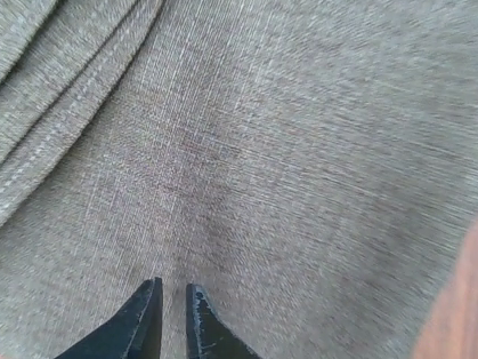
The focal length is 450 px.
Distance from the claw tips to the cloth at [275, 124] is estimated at 2.7 in.
